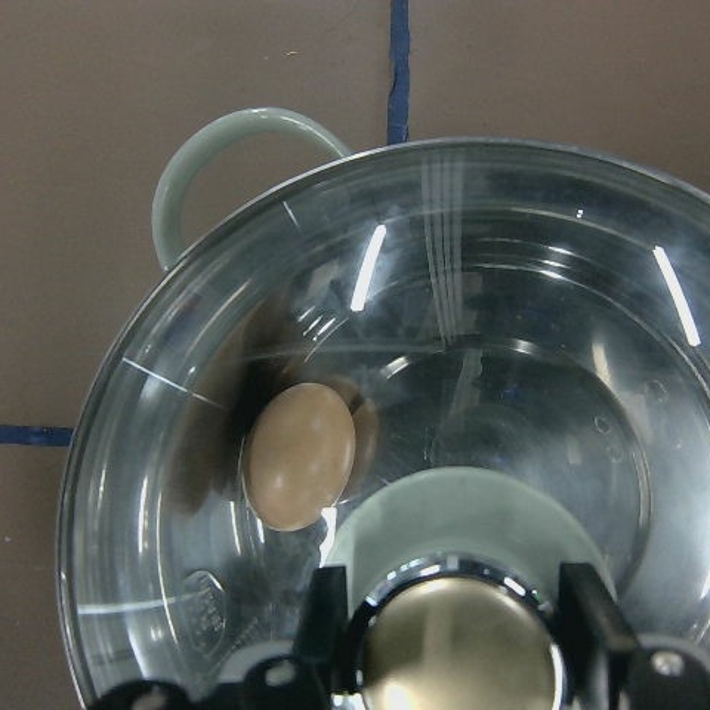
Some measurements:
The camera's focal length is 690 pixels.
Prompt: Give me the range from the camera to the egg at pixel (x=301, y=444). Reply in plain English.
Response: Somewhere near 0.262 meters.

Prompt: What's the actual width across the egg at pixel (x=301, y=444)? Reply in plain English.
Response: 0.042 meters, roughly.

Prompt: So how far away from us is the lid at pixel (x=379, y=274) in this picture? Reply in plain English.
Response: Roughly 0.240 meters from the viewpoint.

